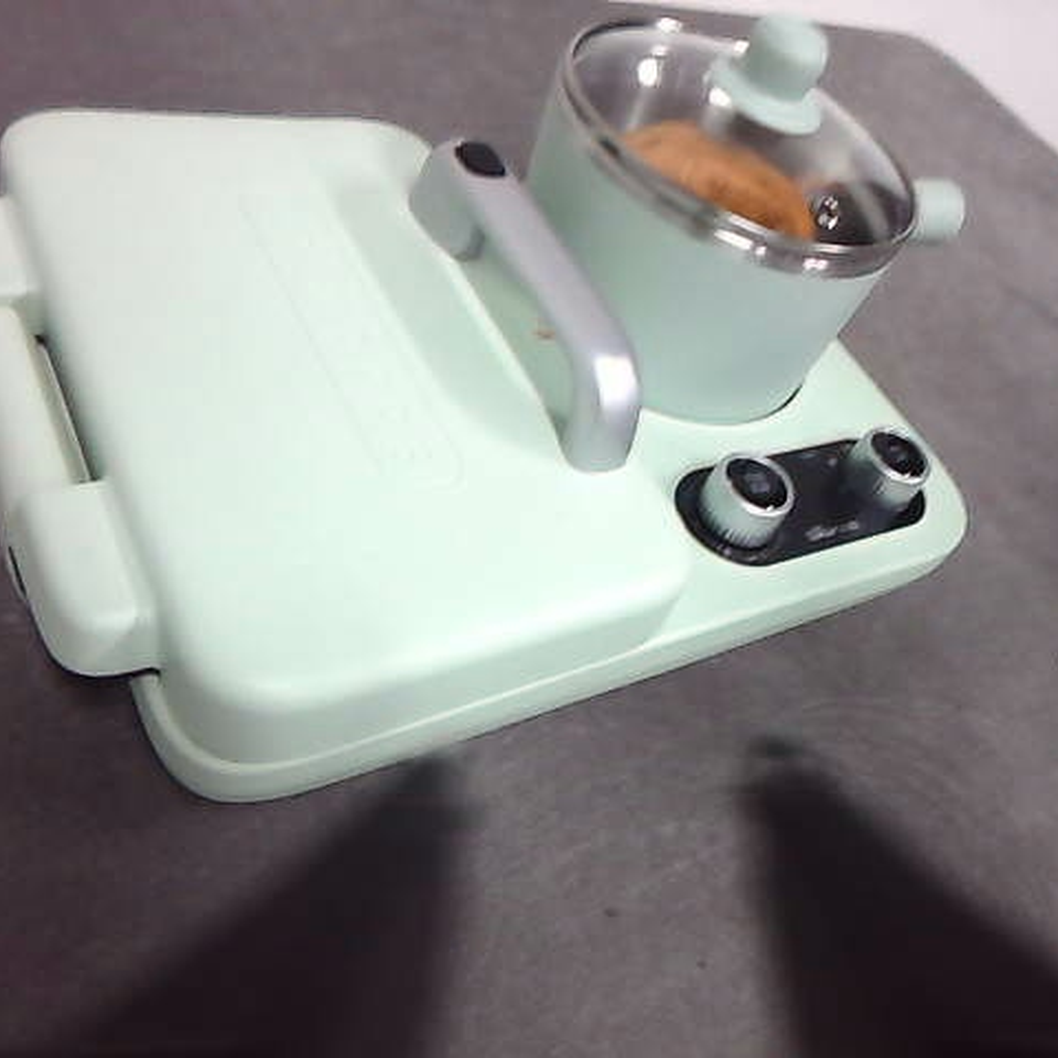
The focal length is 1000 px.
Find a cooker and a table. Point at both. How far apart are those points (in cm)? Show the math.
Cooker: at (325, 530), depth ~ 28.4 cm
Table: at (1034, 730), depth ~ 46.2 cm
Gap in the image plane ~ 29.1 cm
Depth gap = 46.2 - 28.4 = 17.8 cm
Straight-line distance = sqrt(gap in the image plane**2 + depth gap**2) = sqrt(29.1**2 + 17.8**2) = 34.1 cm
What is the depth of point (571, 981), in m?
0.32
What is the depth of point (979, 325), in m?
0.69
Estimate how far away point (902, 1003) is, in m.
0.07
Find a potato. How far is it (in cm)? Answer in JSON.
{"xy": [715, 177], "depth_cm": 39.3}
